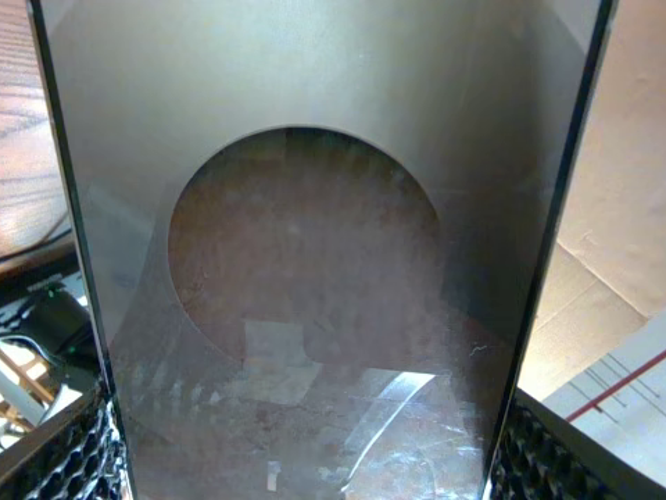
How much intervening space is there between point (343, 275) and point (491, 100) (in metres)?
0.036

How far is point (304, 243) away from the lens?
7.7 cm

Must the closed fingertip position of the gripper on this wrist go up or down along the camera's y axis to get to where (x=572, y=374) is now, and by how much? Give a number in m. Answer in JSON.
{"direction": "down", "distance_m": 0.214}

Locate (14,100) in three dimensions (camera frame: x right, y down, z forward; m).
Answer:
(-0.218, -0.102, 0.299)

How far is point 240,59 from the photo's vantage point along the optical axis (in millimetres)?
65

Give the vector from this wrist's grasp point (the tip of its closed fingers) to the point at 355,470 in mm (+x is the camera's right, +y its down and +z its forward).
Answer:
(9, 13, 1)

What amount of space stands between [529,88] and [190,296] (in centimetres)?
6.4

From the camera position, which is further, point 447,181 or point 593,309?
point 593,309

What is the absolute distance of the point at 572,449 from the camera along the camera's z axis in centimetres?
6.7

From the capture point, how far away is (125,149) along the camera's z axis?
7.0 centimetres

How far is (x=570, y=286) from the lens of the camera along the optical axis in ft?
2.835

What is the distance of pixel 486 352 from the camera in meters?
0.082

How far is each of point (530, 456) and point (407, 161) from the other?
0.165ft

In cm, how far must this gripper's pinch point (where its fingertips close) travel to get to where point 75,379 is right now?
43.6

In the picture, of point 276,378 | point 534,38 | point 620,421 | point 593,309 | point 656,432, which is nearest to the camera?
point 534,38

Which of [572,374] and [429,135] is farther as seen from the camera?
[572,374]

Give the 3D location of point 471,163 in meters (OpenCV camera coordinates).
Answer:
(0.021, -0.013, 0.070)

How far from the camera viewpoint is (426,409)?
0.288ft

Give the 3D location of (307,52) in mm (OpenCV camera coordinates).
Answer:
(-4, -29, 65)

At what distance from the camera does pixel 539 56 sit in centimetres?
6.4

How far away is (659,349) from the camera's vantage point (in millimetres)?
2913

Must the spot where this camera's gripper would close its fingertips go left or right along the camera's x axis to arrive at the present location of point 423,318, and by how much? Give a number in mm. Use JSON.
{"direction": "right", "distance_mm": 20}

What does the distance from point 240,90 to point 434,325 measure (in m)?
0.051

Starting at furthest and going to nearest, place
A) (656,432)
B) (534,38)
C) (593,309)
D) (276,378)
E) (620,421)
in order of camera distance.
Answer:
1. (620,421)
2. (656,432)
3. (593,309)
4. (276,378)
5. (534,38)

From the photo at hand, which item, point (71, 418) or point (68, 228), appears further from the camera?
point (68, 228)

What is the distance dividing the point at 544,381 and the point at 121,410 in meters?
0.999

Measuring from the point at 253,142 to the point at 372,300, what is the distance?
0.111 ft
